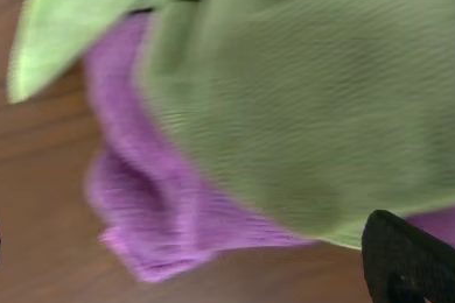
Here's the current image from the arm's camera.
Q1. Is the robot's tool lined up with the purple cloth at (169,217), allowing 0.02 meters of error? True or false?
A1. false

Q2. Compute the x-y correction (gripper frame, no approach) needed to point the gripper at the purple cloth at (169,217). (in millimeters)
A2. 4 to the left / 43 down

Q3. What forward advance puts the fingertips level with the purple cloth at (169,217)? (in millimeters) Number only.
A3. 55

